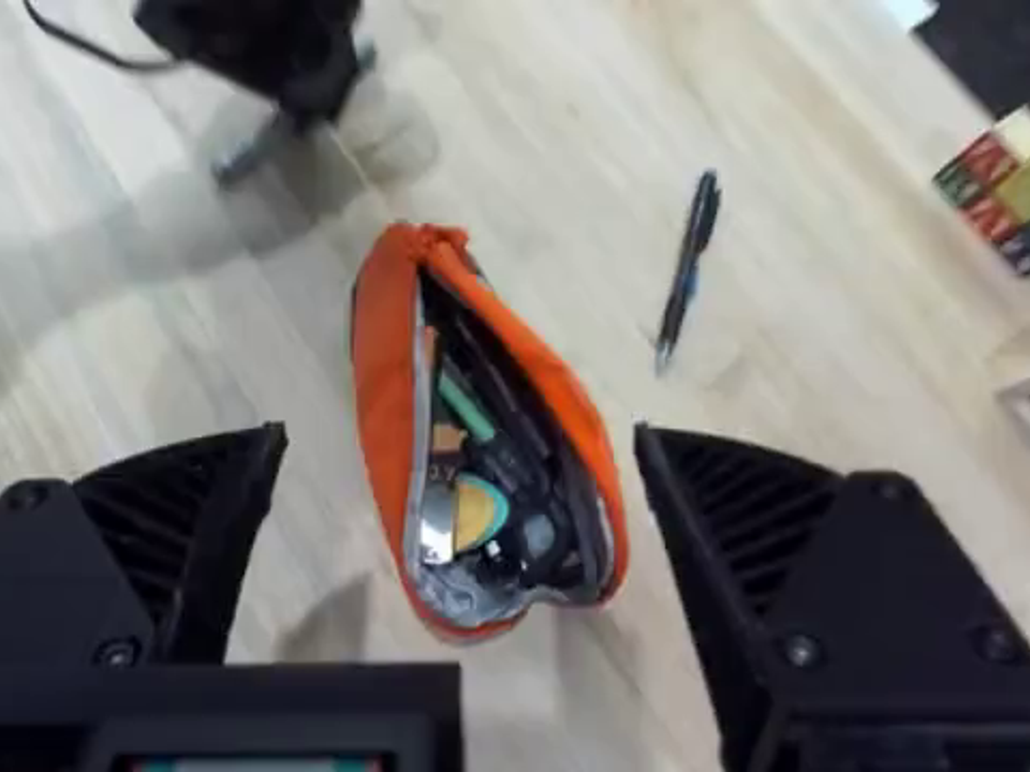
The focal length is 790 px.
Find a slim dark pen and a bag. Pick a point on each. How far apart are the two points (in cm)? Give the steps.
Slim dark pen: pixel (707, 194), depth: about 51.7 cm
Bag: pixel (492, 470), depth: about 43.1 cm
Offset across the image: about 22.5 cm
Depth offset = 51.7 - 43.1 = 8.6 cm
Total distance = sqrt(offset across the image^2 + depth offset^2) = sqrt(22.5^2 + 8.6^2) = 24.1 cm
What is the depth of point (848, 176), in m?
0.537
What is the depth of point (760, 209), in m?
0.525
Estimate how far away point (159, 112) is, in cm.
51.3
